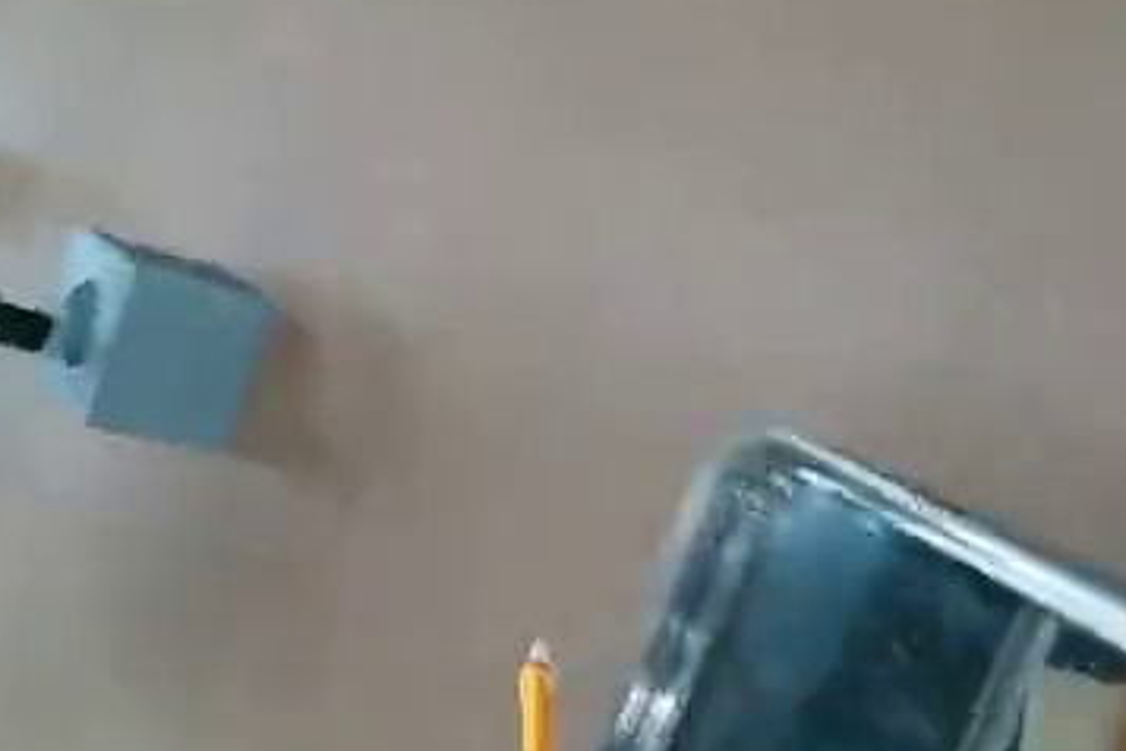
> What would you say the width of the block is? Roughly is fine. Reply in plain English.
11 cm or so.
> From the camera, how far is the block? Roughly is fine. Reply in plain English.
62 cm or so.
